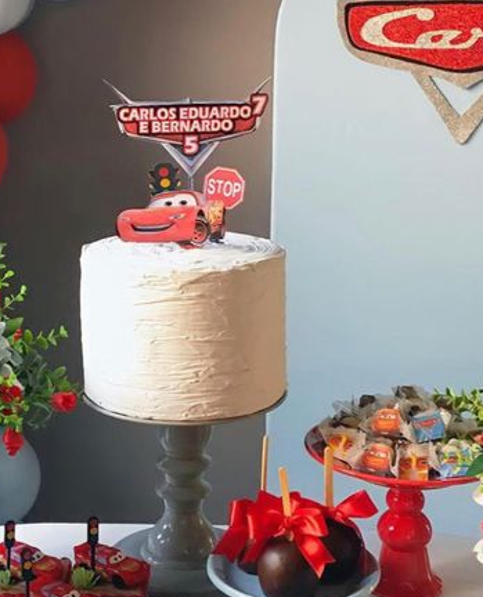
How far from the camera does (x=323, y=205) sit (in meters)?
2.39

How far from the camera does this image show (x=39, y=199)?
280cm

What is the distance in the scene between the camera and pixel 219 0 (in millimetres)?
2666

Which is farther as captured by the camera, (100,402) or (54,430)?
(54,430)

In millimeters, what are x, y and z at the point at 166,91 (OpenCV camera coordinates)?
(-176, -487, 2740)

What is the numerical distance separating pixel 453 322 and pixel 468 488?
13.5 inches

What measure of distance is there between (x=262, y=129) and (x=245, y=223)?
23 centimetres

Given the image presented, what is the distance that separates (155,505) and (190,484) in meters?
1.19

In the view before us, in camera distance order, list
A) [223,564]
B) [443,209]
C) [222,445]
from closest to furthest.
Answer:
[223,564] < [443,209] < [222,445]

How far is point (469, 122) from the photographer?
2.33 meters

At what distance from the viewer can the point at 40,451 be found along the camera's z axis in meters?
2.93

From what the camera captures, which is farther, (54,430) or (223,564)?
(54,430)

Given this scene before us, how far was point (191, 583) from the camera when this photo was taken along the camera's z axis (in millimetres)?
1739

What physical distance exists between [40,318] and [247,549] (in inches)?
55.8

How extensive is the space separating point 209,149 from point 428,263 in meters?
0.83

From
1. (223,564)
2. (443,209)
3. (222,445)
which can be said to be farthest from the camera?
(222,445)

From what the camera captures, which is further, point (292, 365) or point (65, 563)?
point (292, 365)

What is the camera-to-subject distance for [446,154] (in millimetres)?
2352

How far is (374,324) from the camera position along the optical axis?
7.98 ft

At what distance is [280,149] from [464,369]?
1.95 ft

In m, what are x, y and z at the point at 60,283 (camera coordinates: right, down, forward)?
(-0.44, -0.04, 2.85)

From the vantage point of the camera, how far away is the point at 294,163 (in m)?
2.37

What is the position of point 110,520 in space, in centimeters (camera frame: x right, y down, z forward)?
(-33, 56, 296)
